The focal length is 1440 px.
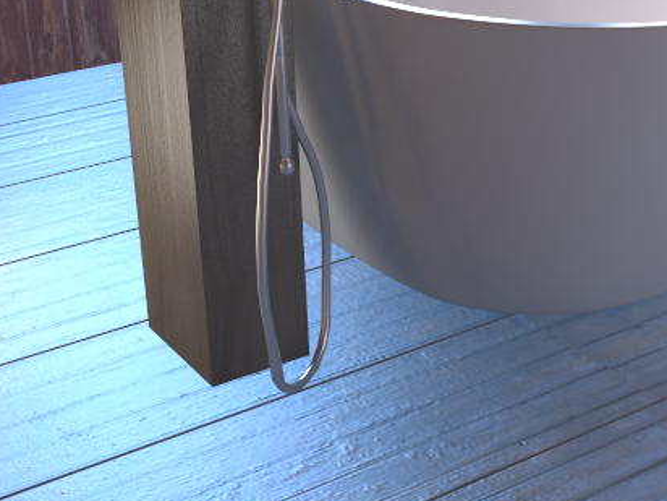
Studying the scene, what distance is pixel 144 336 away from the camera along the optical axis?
268 cm

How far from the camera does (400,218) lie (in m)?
2.55

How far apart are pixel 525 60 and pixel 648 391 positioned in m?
0.63

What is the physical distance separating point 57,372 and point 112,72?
166cm

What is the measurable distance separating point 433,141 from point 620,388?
0.53 metres

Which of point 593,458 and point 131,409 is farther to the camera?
point 131,409

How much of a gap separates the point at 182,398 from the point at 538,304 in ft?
2.13

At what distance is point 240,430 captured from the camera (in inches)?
93.4

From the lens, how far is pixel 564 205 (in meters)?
2.35

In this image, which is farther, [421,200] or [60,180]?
[60,180]

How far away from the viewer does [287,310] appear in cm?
252

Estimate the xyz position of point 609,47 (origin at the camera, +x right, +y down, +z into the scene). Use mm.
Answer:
(414, -304, 2123)

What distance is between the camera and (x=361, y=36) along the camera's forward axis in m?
2.33

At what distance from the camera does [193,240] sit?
2407 millimetres

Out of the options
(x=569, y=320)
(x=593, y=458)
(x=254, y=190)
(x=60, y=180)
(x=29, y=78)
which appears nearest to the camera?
(x=593, y=458)

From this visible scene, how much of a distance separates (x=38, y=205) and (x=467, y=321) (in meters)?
1.09

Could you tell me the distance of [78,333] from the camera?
2699mm

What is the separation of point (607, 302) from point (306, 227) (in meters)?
0.75

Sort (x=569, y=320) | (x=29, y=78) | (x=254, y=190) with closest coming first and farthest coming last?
(x=254, y=190)
(x=569, y=320)
(x=29, y=78)

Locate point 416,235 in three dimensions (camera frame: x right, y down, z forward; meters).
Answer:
(0.15, -0.03, 2.55)

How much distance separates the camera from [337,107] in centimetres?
251

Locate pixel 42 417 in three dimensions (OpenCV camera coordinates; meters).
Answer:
(-0.47, 0.27, 2.44)

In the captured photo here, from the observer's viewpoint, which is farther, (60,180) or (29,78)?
(29,78)
